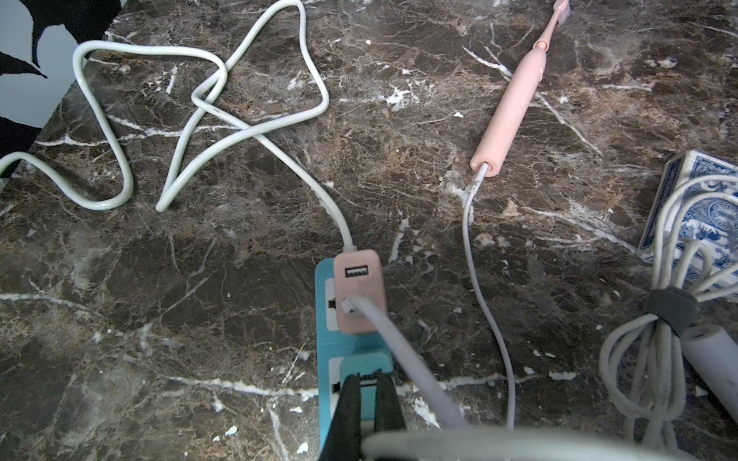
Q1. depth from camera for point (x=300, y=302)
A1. 0.212 m

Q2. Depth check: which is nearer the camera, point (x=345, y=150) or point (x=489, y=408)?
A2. point (x=489, y=408)

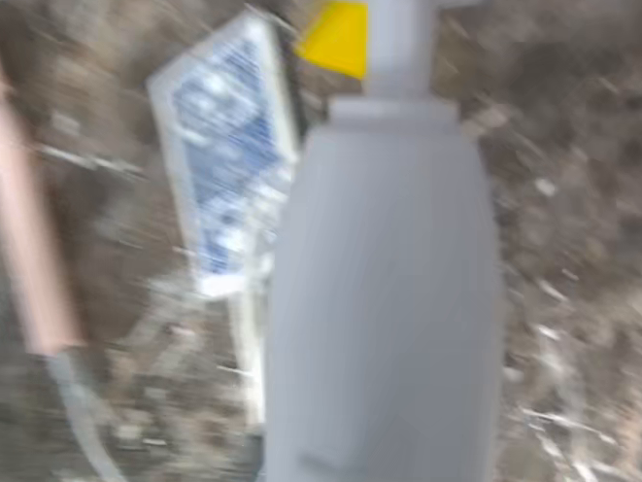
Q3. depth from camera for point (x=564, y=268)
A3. 0.215 m

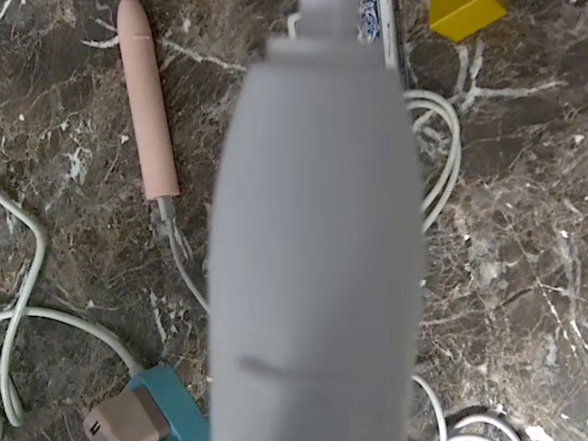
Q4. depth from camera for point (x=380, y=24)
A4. 0.325 m

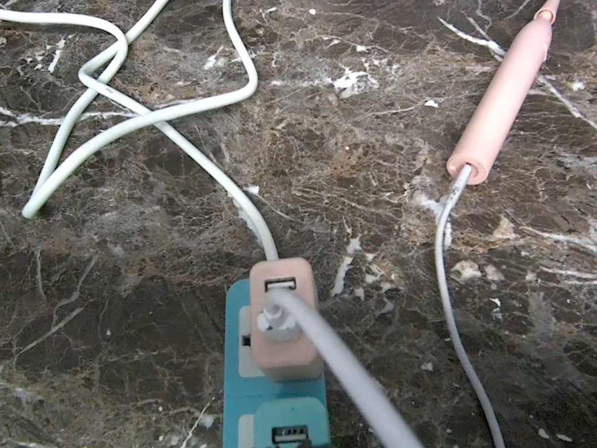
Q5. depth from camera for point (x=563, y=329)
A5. 0.202 m

